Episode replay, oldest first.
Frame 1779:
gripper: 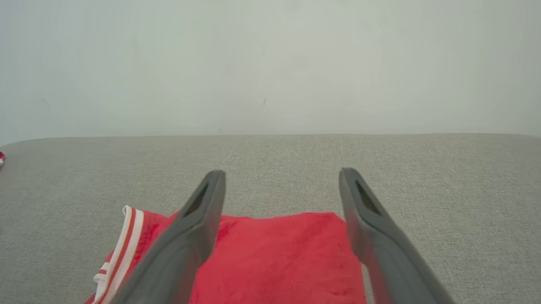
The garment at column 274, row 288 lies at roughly 19.5 cm from the camera.
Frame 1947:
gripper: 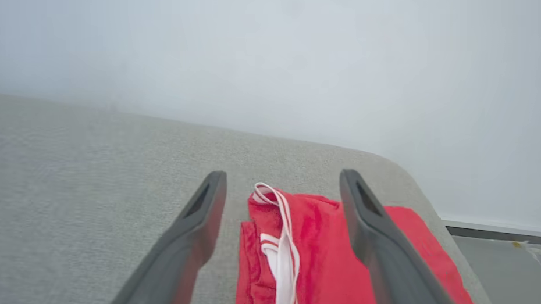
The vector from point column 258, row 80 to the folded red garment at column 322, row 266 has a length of 40.6 cm.
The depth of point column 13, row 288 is 19.2 cm.
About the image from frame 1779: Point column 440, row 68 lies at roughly 53.9 cm from the camera.
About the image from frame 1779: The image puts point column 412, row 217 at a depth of 26.9 cm.
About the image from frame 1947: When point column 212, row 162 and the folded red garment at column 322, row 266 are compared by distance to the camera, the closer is the folded red garment at column 322, row 266.
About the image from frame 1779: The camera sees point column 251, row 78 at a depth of 62.5 cm.
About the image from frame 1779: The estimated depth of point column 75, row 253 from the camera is 28.4 cm.
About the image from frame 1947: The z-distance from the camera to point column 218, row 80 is 55.8 cm.
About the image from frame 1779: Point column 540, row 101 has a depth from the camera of 52.7 cm.
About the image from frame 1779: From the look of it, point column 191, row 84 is 66.0 cm from the camera.
